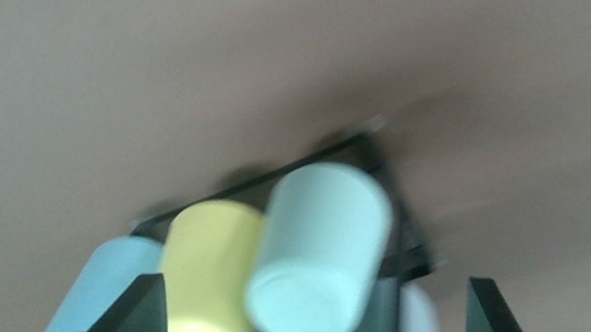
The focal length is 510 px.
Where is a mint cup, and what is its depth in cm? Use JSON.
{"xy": [319, 251], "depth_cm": 26.2}
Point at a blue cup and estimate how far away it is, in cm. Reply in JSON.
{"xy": [94, 291], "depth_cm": 32.1}
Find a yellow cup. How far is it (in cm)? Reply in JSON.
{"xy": [209, 291], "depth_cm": 28.5}
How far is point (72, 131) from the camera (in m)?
0.415
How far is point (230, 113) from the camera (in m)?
0.398
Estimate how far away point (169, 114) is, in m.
0.402
